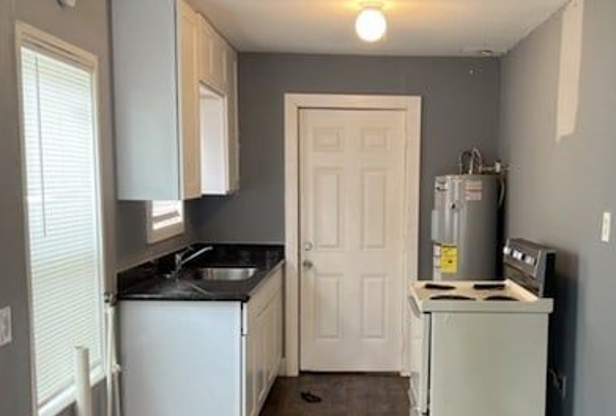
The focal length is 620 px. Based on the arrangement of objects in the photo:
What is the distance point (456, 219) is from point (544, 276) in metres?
1.26

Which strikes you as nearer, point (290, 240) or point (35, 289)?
point (35, 289)

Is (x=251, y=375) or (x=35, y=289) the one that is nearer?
(x=35, y=289)

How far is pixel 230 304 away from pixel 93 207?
0.79 meters

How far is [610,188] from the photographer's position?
8.09ft

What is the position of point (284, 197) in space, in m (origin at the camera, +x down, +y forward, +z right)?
(-0.07, 4.70, -0.17)

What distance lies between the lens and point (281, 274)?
4604mm

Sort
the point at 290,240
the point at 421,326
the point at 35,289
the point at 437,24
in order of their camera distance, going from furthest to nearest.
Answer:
the point at 290,240 > the point at 437,24 > the point at 421,326 > the point at 35,289

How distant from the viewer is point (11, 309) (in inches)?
87.7

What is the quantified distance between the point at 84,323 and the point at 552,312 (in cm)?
225

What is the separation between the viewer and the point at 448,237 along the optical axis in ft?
13.8

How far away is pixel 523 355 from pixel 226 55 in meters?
2.71

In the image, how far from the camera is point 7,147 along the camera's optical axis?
2223 millimetres

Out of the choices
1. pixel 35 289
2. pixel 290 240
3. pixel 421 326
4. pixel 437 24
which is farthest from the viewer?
pixel 290 240

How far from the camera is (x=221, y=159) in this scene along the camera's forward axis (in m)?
4.25

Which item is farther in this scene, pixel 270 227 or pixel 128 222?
pixel 270 227

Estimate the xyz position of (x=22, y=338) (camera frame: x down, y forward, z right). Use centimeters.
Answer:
(47, 230, -101)

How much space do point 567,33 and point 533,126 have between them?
0.71 m

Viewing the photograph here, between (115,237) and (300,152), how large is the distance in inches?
72.8

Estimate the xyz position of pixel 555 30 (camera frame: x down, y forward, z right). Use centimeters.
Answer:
(-96, 329, 134)

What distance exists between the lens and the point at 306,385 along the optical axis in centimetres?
450

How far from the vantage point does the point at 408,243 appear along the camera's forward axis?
4631mm

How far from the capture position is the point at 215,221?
473 cm
